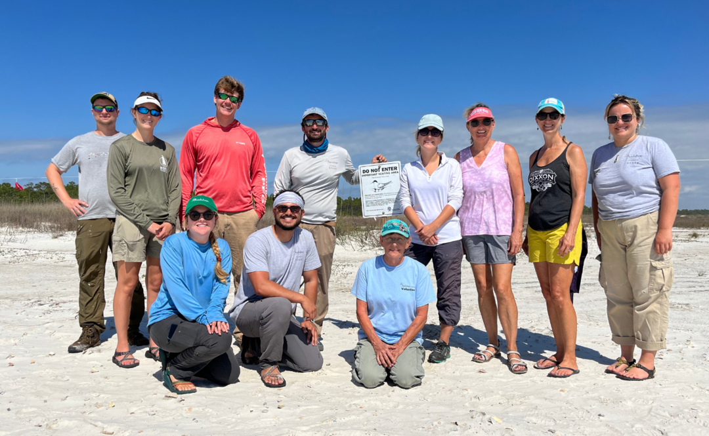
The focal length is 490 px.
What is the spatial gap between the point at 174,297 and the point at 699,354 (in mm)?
4903

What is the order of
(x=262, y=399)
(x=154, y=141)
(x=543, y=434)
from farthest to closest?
(x=154, y=141) → (x=262, y=399) → (x=543, y=434)

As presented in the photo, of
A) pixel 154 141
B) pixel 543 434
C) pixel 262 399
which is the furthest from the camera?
pixel 154 141

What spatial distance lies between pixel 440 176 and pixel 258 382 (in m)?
2.45

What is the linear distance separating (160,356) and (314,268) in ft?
4.82

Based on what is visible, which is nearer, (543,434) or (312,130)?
(543,434)

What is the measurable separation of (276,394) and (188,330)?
2.74 feet

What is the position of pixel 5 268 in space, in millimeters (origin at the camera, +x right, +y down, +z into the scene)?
(-7095, 1028, 10000)

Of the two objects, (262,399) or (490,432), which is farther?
(262,399)

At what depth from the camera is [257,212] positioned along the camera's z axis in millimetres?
5004

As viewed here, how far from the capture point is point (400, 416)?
11.2 feet

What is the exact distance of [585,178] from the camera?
4121 mm

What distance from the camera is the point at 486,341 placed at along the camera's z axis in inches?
217

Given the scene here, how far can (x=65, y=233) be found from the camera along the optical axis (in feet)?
48.6

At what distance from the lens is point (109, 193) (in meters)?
4.36

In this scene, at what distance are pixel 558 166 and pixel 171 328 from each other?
3413 mm

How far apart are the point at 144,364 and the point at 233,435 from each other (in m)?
1.87

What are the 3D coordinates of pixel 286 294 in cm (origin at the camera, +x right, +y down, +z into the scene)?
(-58, 66, 420)

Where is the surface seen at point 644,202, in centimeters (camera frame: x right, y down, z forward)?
(236, -13, 401)

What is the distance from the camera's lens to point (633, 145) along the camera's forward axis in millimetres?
4094

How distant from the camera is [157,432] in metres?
3.05

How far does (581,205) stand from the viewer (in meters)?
4.08
